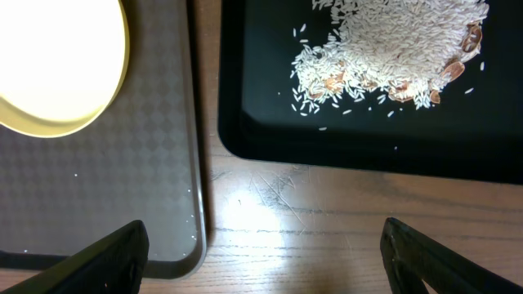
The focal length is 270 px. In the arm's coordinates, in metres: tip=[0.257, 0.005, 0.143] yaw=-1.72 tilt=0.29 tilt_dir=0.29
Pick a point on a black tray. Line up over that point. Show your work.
Black tray: pixel (454, 140)
Going straight down, the gripper lands at: (279, 164)
Error right in the picture ≈ 0.147 m
Error up in the picture ≈ 0.020 m
Picture right, in the arm's axes = (cos(yaw), sin(yaw)) = (cos(-1.72), sin(-1.72)) = (-0.149, -0.989)
Picture up, in the arm's axes = (-sin(yaw), cos(yaw)) = (0.989, -0.149)
Move = error right × picture right + error up × picture up = 0.147 × (-0.149, -0.989) + 0.020 × (0.989, -0.149) = (-0.002, -0.148) m
New position = tip + move = (0.257, 0.005) + (-0.002, -0.148) = (0.255, -0.143) m
Length of the move = √((-0.002)² + (-0.148)²) = 0.148 m
Already lined up (within 0.02 m)? 0.148 ≥ 0.02, so no
